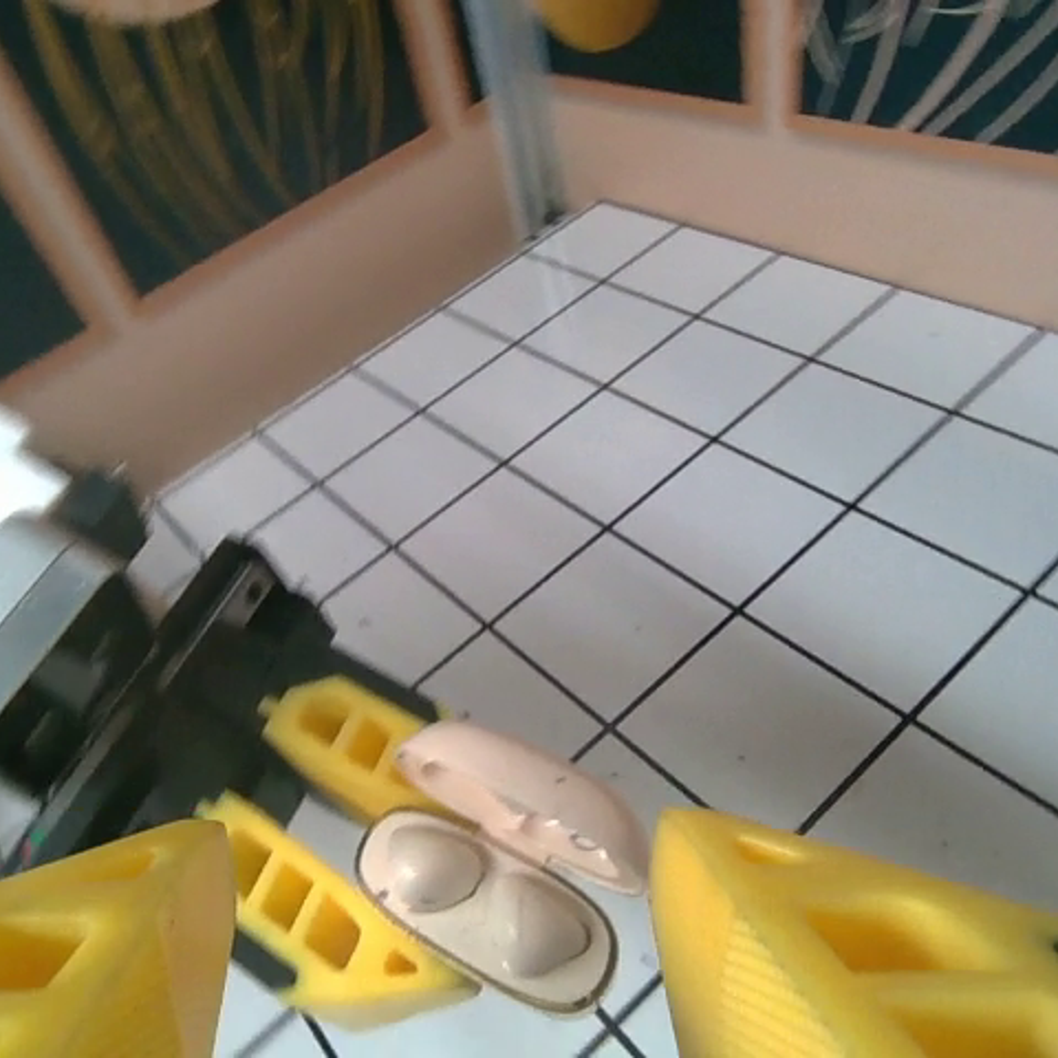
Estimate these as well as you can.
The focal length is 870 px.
Find the true width of the earbud at column 543, row 935. Report lengths in mm.

roughly 14 mm

The earbud at column 543, row 935 is how far from the charging case at column 479, row 893 (mm)?

Roughly 16 mm.

Depth of the lid at column 543, row 810 from the viewer (mm)?

That's 155 mm.

